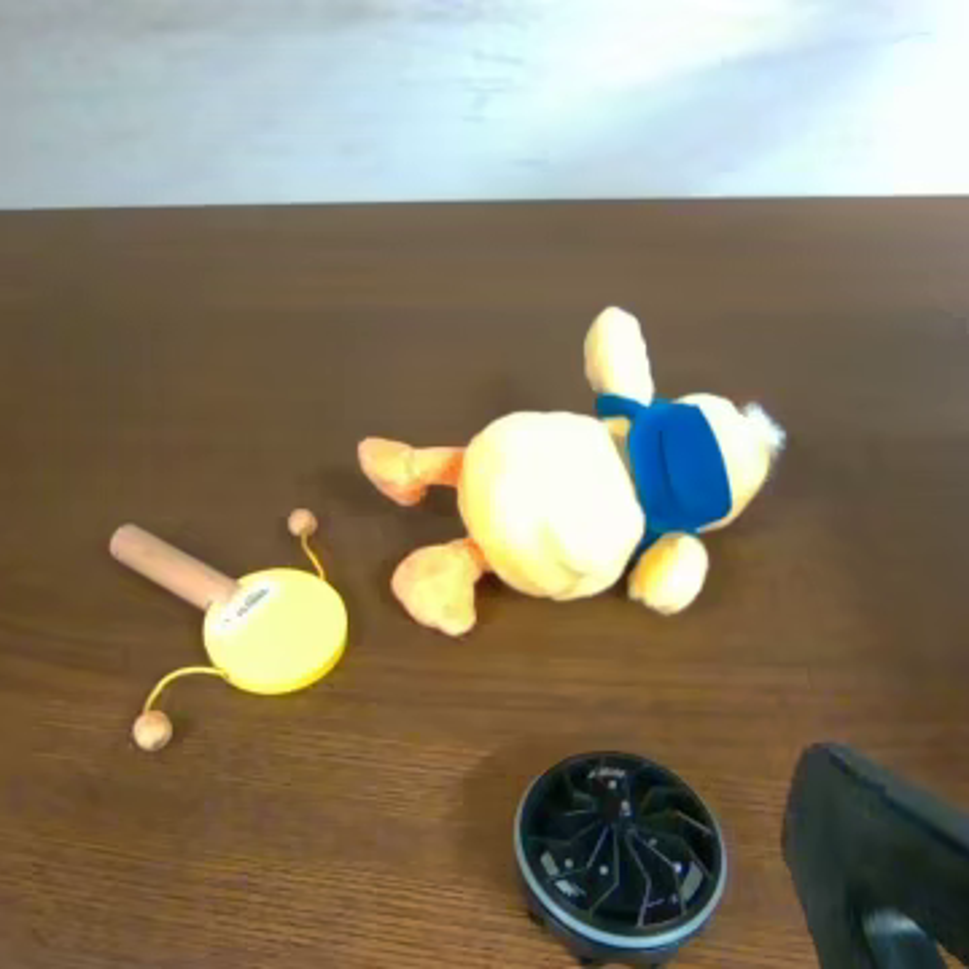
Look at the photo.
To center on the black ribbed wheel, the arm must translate right.
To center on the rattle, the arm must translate left.
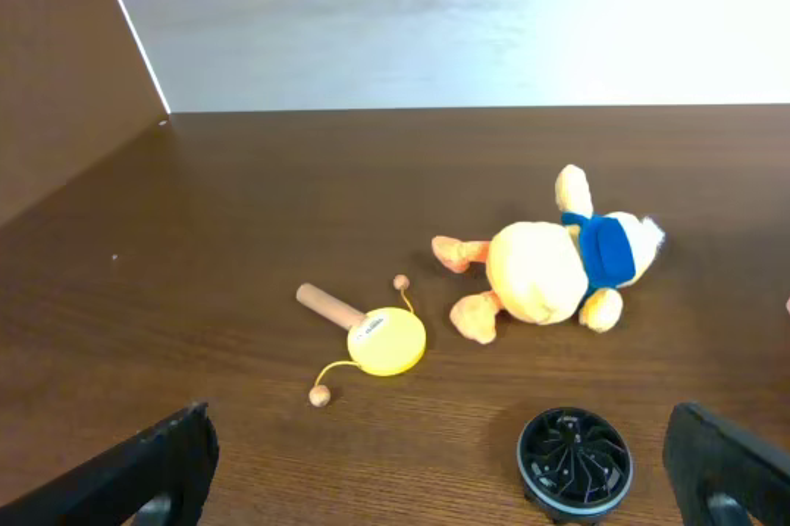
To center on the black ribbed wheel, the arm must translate right.
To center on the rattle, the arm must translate left.
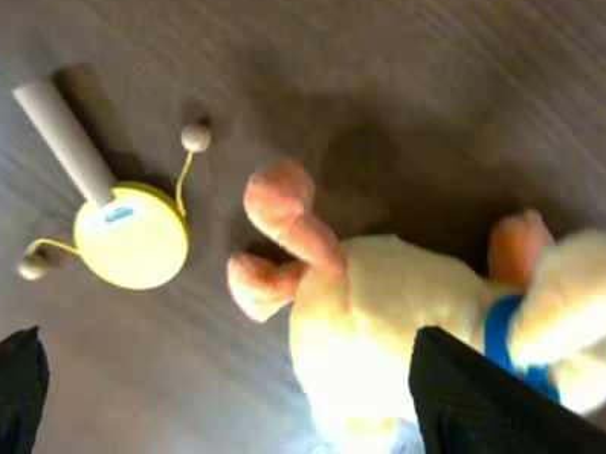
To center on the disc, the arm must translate left.
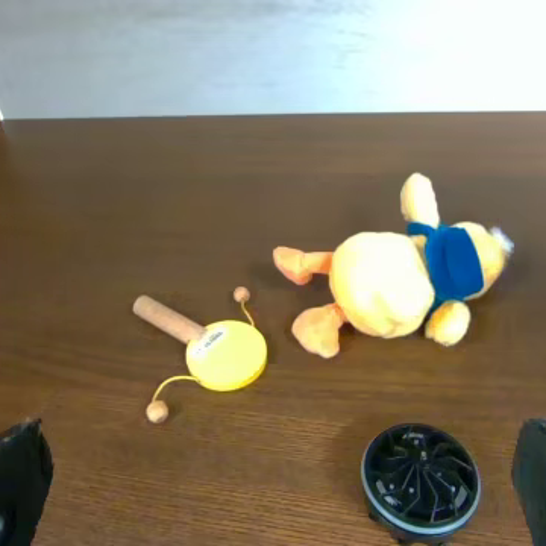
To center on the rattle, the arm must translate left.
